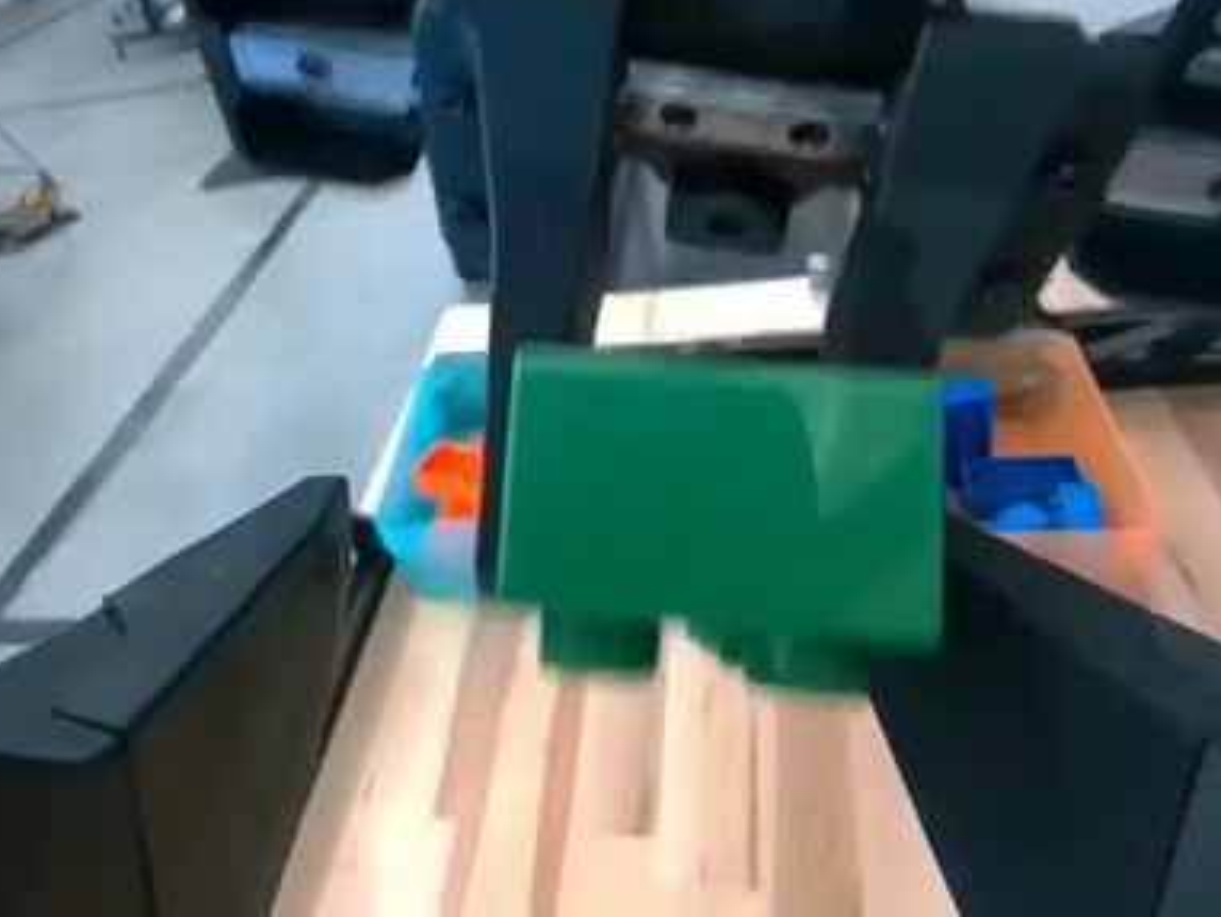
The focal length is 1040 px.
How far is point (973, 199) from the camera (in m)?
0.138
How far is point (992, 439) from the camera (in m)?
0.667
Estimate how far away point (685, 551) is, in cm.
8.2
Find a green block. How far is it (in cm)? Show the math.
Position in the image: (720, 480)
Opposite edges: (504, 501), (941, 537)
Size in pixels = sqrt((941 - 504)**2 + (537 - 501)**2) = 438 px
True size ~ 3.4 cm
Depth = focal length * true size / size in pixels = 1040 * 3.4 / 438 = 8.1 cm
